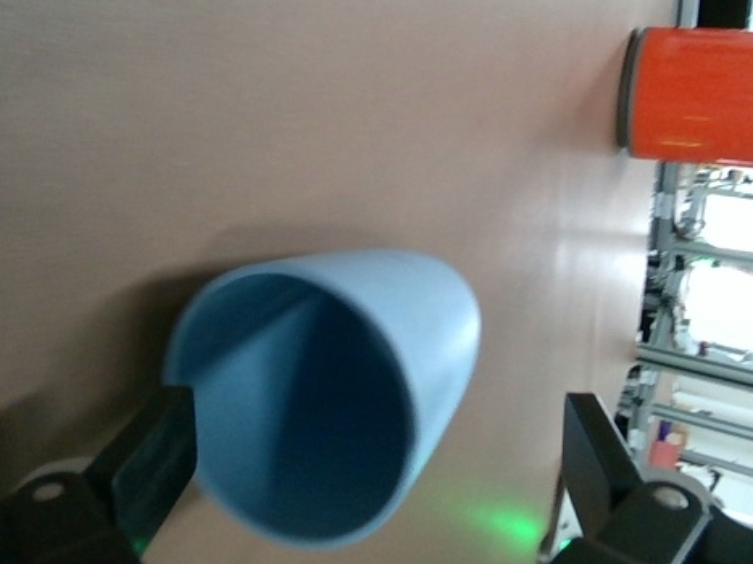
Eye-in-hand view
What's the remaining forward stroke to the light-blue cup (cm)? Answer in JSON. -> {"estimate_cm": 6.2}
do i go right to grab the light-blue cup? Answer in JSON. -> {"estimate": false}
